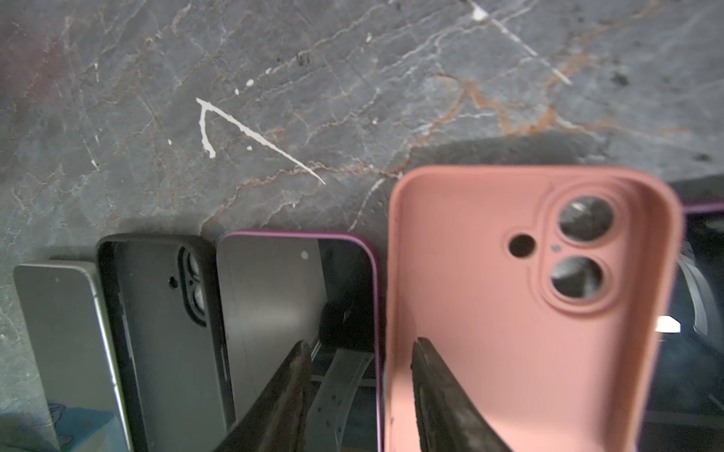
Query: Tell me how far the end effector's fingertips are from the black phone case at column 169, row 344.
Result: Close to 109 millimeters.
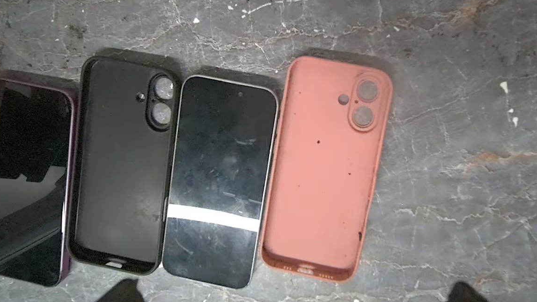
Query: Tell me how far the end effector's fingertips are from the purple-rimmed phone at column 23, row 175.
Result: Close to 261 millimeters.
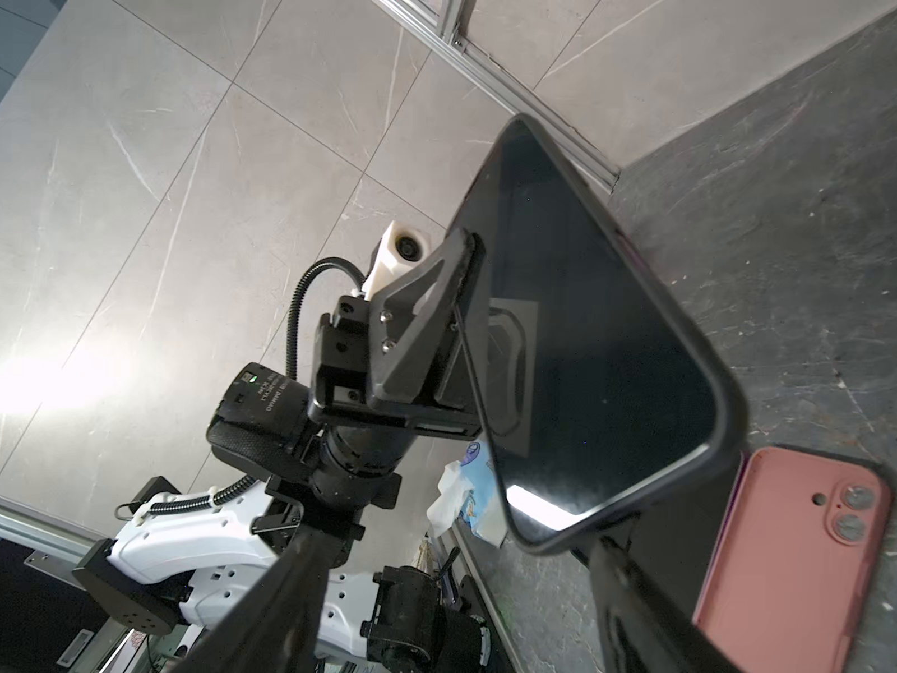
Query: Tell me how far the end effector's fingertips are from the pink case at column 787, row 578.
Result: Close to 265 millimeters.
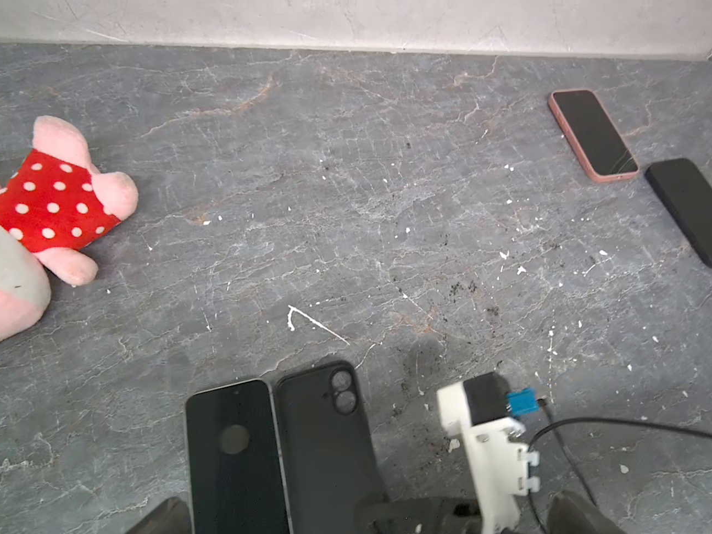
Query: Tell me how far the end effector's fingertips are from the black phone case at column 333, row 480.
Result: Close to 225 millimeters.
